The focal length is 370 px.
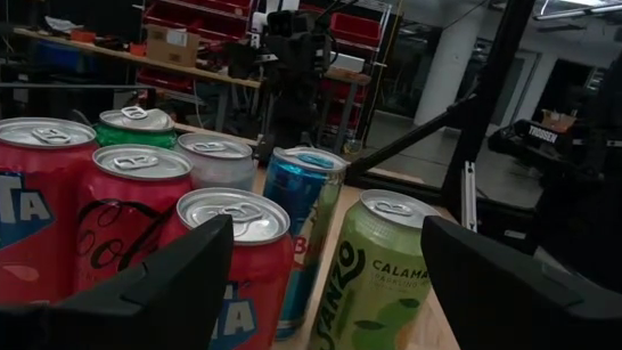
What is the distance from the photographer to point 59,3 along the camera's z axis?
14.468 ft

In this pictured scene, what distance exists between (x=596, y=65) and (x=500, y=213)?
20.130ft

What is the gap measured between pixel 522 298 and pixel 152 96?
104.19 inches

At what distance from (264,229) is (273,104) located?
564 mm

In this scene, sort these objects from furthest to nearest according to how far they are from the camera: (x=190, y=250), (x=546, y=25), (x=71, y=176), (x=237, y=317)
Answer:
(x=546, y=25) > (x=71, y=176) > (x=237, y=317) > (x=190, y=250)

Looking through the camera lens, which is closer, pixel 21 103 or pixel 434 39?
pixel 21 103

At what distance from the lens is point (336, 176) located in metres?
0.250

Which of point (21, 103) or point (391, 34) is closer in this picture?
point (21, 103)

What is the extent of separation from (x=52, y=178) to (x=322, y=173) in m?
0.167

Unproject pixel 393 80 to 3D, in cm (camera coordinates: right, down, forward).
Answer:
(120.0, -138.2, 540.5)

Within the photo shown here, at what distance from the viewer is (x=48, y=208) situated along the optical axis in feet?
0.723

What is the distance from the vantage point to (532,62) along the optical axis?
17.865 feet

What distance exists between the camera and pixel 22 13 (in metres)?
3.570

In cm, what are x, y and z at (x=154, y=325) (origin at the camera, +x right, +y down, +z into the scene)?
(-2.6, 2.5, 6.0)

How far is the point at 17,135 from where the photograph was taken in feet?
0.704

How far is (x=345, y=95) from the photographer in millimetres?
3675

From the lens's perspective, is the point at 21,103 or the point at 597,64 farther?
the point at 597,64

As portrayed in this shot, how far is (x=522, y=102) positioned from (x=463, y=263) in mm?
6403

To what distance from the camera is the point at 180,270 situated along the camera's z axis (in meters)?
0.070

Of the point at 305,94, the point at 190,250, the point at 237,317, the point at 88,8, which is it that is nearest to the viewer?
the point at 190,250

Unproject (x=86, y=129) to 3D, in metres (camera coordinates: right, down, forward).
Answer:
(-0.158, -0.032, 0.251)

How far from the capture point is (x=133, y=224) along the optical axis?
21.0cm

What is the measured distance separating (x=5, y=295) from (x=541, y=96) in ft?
21.494
